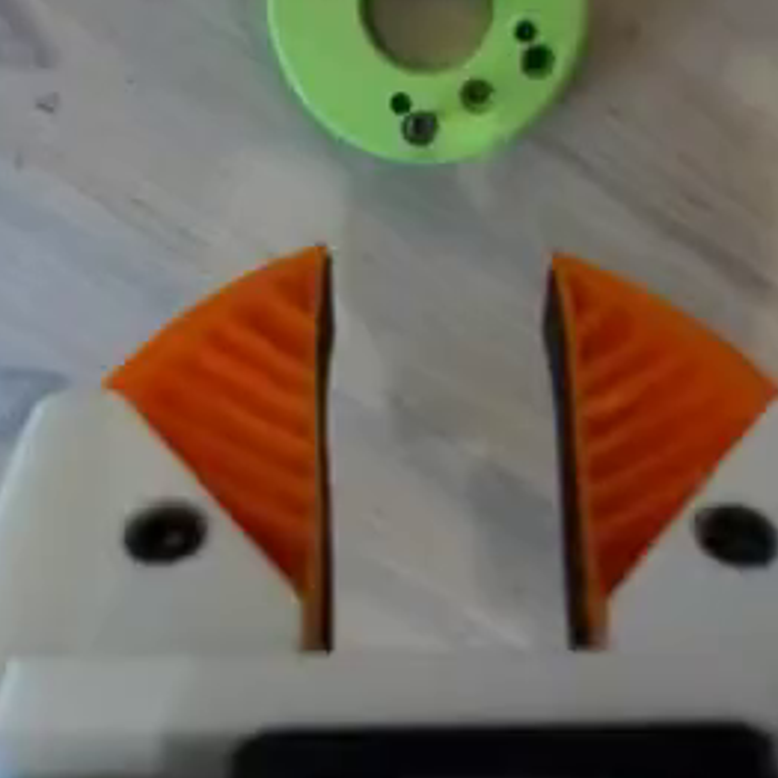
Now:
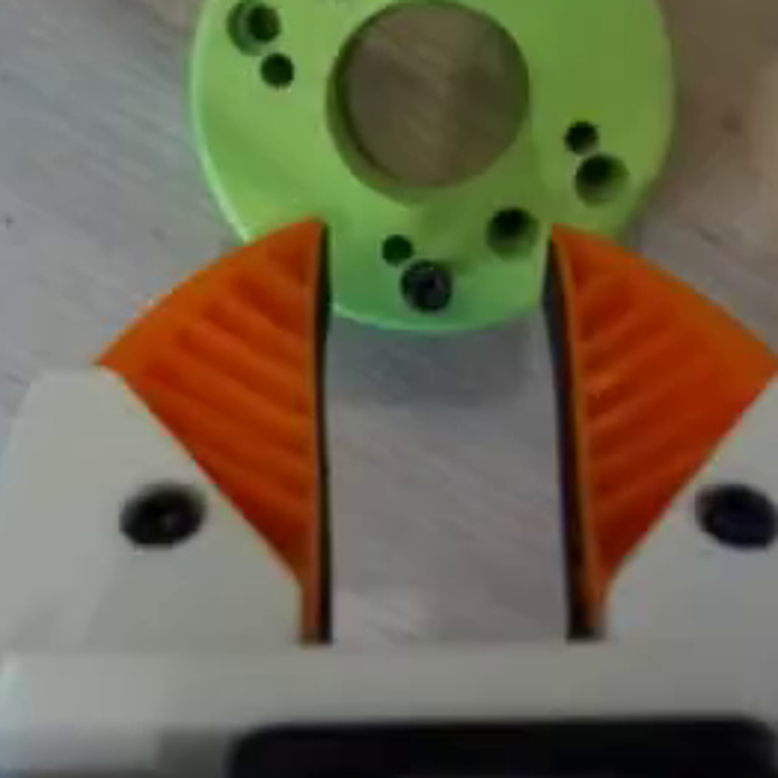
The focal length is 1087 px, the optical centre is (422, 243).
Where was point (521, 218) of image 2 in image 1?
[484, 88]
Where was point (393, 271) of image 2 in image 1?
[396, 118]
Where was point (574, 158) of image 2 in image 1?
[520, 46]
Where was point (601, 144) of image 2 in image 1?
[538, 37]
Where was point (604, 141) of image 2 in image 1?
[540, 35]
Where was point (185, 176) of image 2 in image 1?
[256, 54]
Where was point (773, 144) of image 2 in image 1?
[660, 48]
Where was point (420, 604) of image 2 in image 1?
[405, 369]
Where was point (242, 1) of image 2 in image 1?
out of view
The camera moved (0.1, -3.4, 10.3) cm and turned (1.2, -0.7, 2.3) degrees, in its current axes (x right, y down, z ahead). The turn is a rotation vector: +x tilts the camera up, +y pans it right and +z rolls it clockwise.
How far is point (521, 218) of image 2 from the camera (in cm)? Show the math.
In image 1: (484, 88)
Lens distortion: small
Corrected for the turn = (484, 88) rotated by (-1.2, 0.7, -2.3) degrees = (491, 108)
Disparity in y = 108 - 218 = -110 px
Pixels from centre = 108 - 243 = -135 px
Depth = (focal length × move down - pixels from centre × move ahead) / disparity = (1087 × (-3.4) - (-135) × 10.3) / (-110) = (-3695.8 - (-1390.5)) / (-110) = -2305.3 / (-110) = 21.0 cm
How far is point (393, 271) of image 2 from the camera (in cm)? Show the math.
In image 1: (396, 118)
Lens distortion: small
Corrected for the turn = (396, 118) rotated by (-1.2, 0.7, -2.3) degrees = (405, 142)
Disparity in y = 142 - 271 = -129 px
Pixels from centre = 142 - 243 = -101 px
Depth = (focal length × move down - pixels from centre × move ahead) / disparity = (1087 × (-3.4) - (-101) × 10.3) / (-129) = (-3695.8 - (-1040.3)) / (-129) = -2655.5 / (-129) = 20.6 cm
